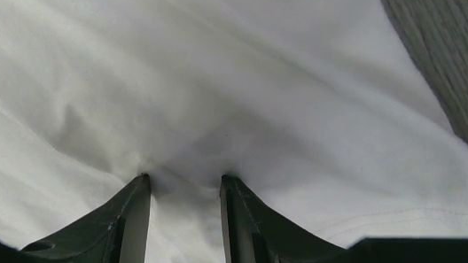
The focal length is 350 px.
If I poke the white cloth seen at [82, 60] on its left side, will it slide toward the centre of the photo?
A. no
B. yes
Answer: B. yes
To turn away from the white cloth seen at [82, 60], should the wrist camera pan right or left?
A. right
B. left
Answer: A. right
